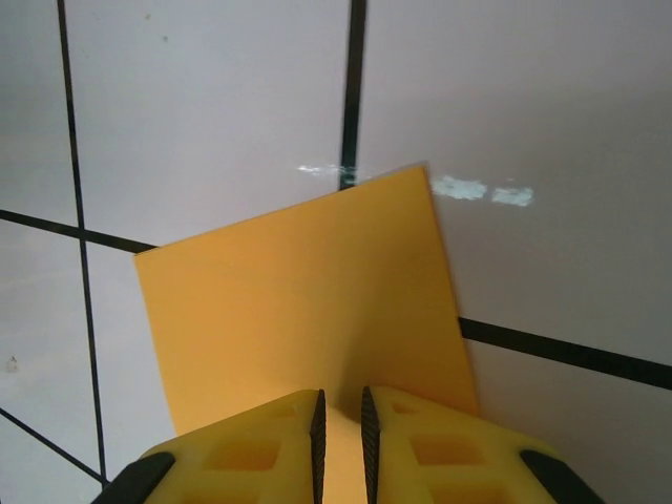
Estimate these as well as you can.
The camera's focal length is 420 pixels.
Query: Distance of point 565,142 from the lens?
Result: 0.067 m
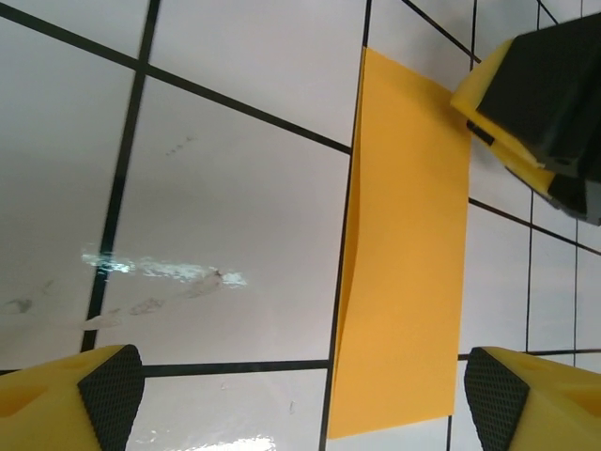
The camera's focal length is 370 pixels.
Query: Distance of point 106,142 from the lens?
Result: 0.118 m
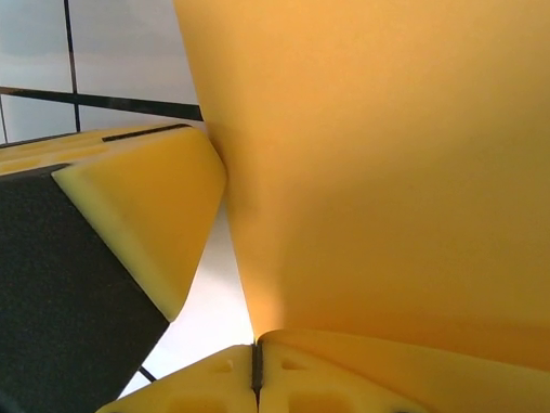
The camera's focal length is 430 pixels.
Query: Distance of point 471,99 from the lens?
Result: 0.064 m
